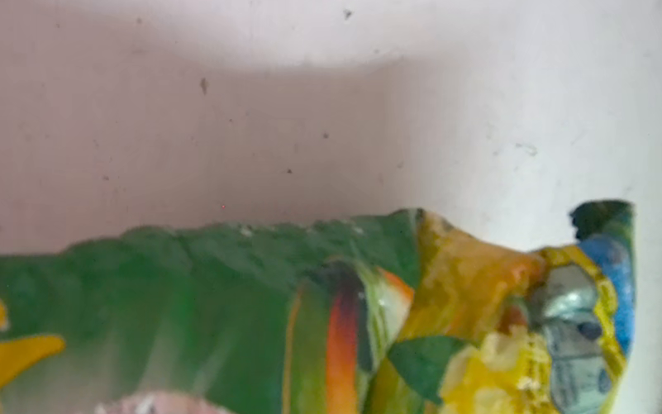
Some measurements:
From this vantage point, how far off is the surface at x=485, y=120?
Approx. 14.8 cm.
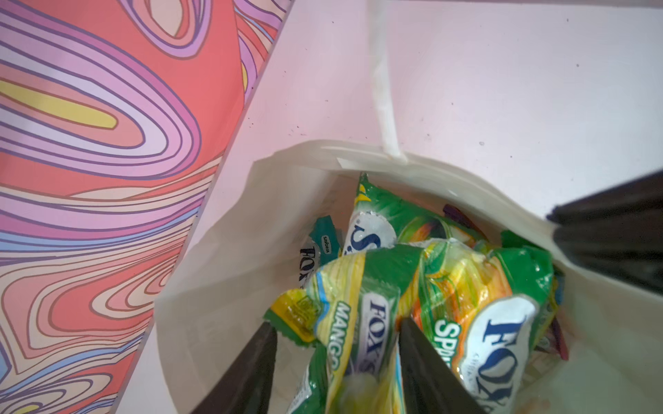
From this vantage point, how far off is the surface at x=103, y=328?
Approx. 45.5 cm.
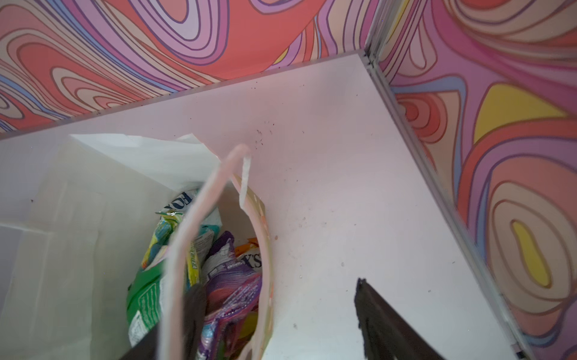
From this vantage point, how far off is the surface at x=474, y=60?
Approx. 33.0 cm.
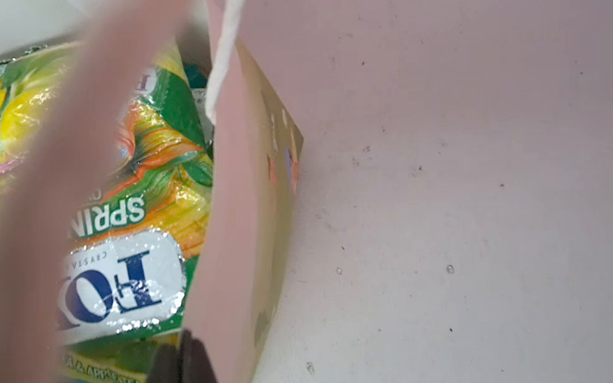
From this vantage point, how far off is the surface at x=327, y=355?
Approx. 35.6 cm.
